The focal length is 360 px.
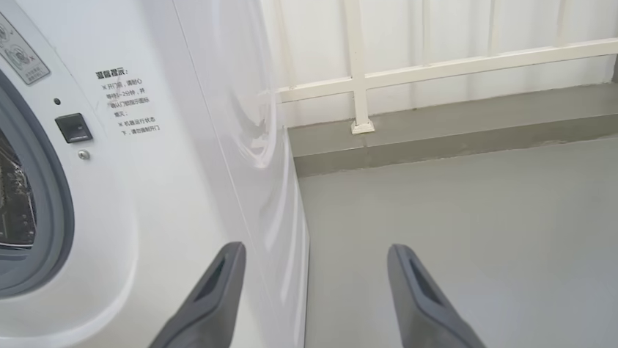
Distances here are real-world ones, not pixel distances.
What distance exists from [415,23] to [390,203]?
0.506 m

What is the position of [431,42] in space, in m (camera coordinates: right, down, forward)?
(0.349, -0.371, 1.033)

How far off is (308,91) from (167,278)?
81.8 centimetres

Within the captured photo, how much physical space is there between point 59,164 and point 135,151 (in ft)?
0.293

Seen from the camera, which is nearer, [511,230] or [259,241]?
[259,241]

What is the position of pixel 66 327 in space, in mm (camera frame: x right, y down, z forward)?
(-283, 179, 399)

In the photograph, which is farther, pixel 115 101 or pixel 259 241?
pixel 259 241

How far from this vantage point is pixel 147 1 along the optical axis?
0.232 meters

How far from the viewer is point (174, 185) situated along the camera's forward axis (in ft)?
0.931

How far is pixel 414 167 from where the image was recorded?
1.028 metres

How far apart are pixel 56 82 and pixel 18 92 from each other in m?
0.039

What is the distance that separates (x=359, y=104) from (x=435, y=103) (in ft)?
0.949

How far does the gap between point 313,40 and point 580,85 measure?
0.861 m

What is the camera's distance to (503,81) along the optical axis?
114.8 centimetres

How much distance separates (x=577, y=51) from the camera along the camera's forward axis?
3.309 feet

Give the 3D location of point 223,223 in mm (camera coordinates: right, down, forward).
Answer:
(-73, 43, 307)

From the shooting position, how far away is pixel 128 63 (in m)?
0.240

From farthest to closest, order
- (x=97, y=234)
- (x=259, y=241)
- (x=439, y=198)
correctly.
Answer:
(x=439, y=198), (x=259, y=241), (x=97, y=234)

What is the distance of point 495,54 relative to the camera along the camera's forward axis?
3.390 feet

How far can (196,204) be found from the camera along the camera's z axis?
0.292 meters

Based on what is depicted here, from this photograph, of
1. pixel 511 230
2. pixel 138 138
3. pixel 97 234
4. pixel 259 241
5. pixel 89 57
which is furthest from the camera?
pixel 511 230

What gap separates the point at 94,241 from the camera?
0.340 metres
